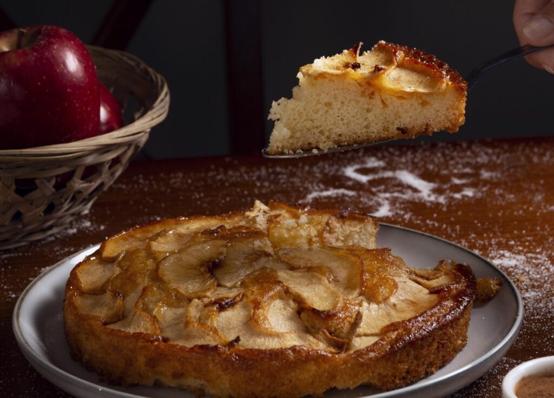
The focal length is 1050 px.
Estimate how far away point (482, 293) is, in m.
0.526
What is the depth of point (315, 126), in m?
0.548
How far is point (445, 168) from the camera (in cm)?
77.6
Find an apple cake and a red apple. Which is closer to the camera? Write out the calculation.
Apple cake: at (367, 99), depth ≈ 54.0 cm
Red apple: at (109, 111), depth ≈ 68.9 cm
Comparison: 54.0 < 68.9
Closer to the camera: apple cake
